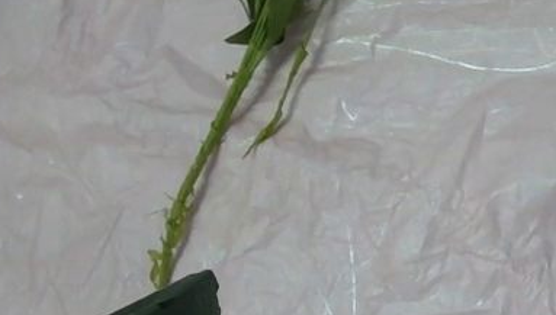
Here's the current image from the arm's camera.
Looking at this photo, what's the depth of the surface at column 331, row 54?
33.3 centimetres
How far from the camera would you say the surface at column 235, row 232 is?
34.4 centimetres
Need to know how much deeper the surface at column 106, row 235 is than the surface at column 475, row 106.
9.7 centimetres
